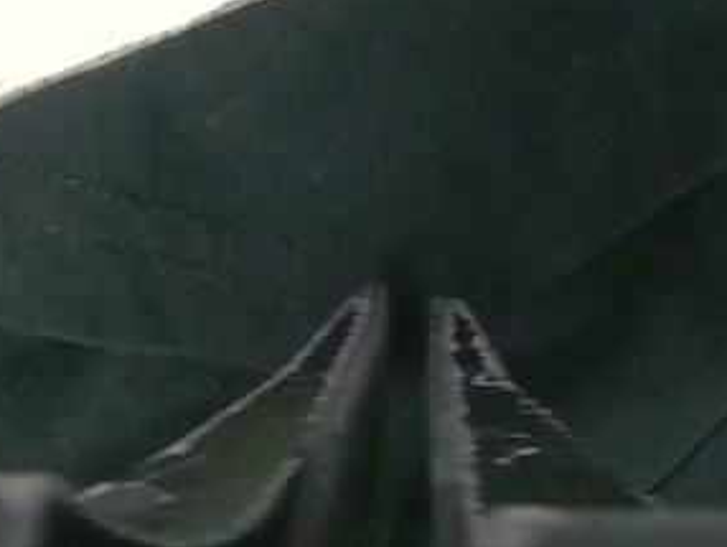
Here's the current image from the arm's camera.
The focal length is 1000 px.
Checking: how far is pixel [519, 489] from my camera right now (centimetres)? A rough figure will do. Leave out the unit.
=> 8
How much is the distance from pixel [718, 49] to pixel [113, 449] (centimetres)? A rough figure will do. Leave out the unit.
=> 11
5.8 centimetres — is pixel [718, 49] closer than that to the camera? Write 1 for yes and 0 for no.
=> 0
